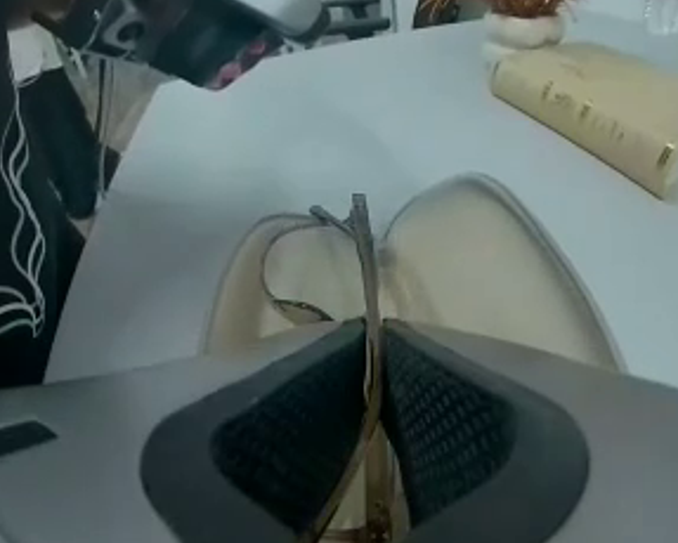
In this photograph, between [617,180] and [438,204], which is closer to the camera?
[438,204]

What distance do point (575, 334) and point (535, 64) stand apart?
11.85 inches

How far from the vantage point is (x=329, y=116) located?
357 mm

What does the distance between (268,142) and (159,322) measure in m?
0.20

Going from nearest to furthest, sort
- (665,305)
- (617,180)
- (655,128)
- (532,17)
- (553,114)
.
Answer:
(665,305) < (655,128) < (617,180) < (553,114) < (532,17)

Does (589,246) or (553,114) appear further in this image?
(553,114)

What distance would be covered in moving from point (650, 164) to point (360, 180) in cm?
22.0

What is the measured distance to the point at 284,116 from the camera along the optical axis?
14.78 inches

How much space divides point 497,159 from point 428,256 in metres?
0.14

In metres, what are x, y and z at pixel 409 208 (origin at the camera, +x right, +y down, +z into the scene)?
(0.040, -0.034, 0.196)

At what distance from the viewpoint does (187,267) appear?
23.8 cm

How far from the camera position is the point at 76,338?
208 millimetres

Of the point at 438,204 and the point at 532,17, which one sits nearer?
the point at 438,204

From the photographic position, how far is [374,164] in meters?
0.28

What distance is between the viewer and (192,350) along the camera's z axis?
19.6 centimetres

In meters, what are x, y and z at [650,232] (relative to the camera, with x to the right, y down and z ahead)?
(0.199, -0.011, 0.183)

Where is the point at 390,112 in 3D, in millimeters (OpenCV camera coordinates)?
(53, -165, 344)

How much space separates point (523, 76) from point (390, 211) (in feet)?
0.68

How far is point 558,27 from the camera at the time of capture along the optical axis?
0.981 ft

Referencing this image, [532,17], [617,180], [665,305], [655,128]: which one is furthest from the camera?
[532,17]

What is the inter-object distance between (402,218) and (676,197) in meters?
0.21

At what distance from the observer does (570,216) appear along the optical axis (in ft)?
0.68

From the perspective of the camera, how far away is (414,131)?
31.2 centimetres
